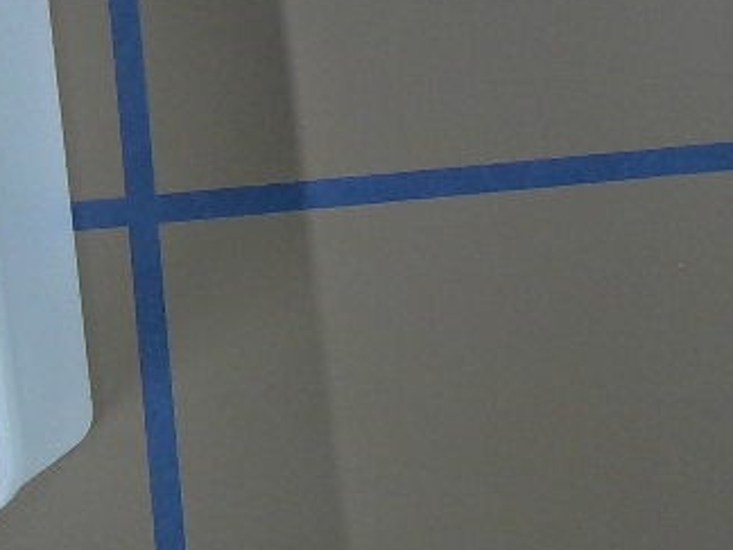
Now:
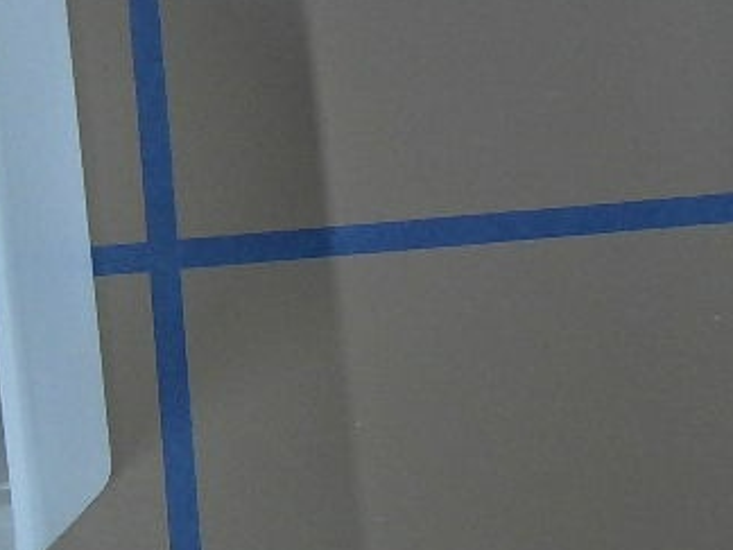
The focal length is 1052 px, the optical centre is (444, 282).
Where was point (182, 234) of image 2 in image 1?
[159, 189]
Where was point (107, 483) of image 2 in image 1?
[88, 430]
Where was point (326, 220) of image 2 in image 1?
[300, 175]
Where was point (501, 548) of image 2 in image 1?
[472, 491]
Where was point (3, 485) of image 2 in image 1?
out of view
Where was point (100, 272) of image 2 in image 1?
[80, 227]
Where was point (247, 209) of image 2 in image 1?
[223, 164]
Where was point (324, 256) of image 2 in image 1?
[298, 210]
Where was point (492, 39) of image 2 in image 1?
out of view
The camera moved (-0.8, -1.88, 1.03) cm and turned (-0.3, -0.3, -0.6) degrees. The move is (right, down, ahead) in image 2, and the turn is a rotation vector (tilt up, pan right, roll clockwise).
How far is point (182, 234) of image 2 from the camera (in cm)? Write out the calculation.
Same point in image 1: (159, 189)
Lens distortion: small
Without the rotation = (159, 189) rotated by (0.3, 0.3, 0.6) degrees = (166, 181)
Parallax in y = 181 - 234 = -53 px
Pixels from centre = 181 - 282 = -101 px
Depth = (focal length * move down - pixels from centre * move ahead) / parallax = (1052 * (-1.88) - (-101) * 1.03) / (-53) = (-1977.76 - (-104.03)) / (-53) = -1873.73 / (-53) = 35.4 cm
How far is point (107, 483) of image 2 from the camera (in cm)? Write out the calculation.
Same point in image 1: (88, 430)
Lens distortion: small
Without the rotation = (88, 430) rotated by (0.3, 0.3, 0.6) degrees = (93, 420)
Parallax in y = 420 - 483 = -63 px
Pixels from centre = 420 - 282 = 138 px
Depth = (focal length * move down - pixels from centre * move ahead) / parallax = (1052 * (-1.88) - 138 * 1.03) / (-63) = (-1977.76 - 142.14) / (-63) = -2119.9 / (-63) = 33.6 cm
